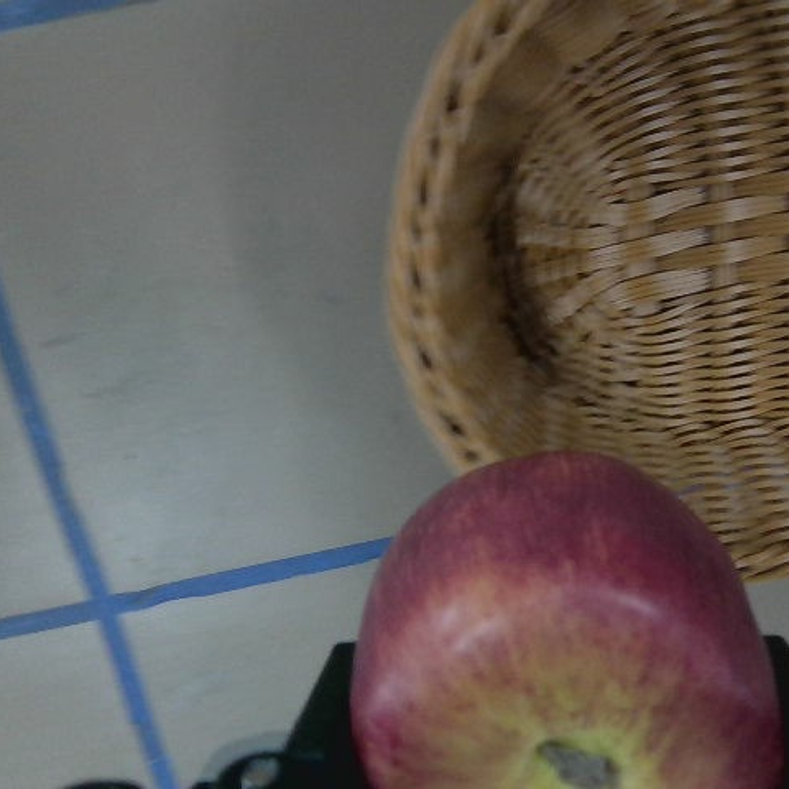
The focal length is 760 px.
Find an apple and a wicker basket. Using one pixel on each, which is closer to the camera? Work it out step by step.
Apple: pixel (562, 640), depth ≈ 11.7 cm
Wicker basket: pixel (709, 237), depth ≈ 29.5 cm
Compare the depths: 11.7 < 29.5
Closer to the camera: apple
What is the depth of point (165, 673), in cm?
32.6
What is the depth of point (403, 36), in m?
0.27
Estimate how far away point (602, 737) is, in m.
0.12
